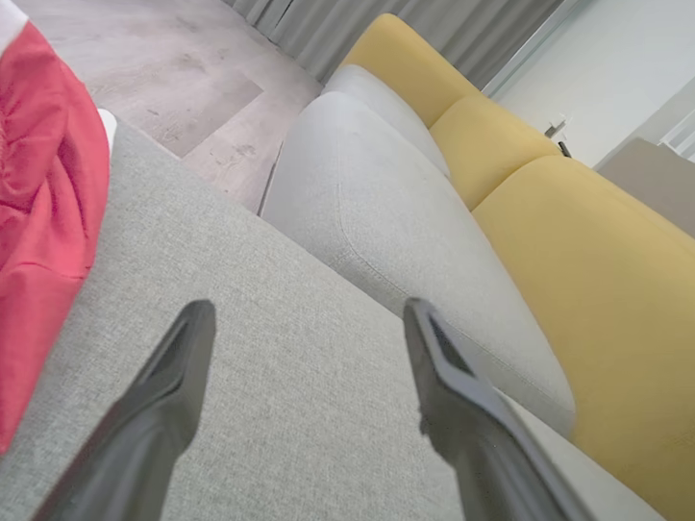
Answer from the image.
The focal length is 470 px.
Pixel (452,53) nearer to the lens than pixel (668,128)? no
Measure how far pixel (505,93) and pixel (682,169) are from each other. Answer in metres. around 1.80 m
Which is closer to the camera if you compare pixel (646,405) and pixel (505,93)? pixel (646,405)
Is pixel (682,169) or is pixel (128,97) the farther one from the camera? pixel (682,169)
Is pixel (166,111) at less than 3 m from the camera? yes
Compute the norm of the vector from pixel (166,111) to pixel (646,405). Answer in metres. around 1.35 m
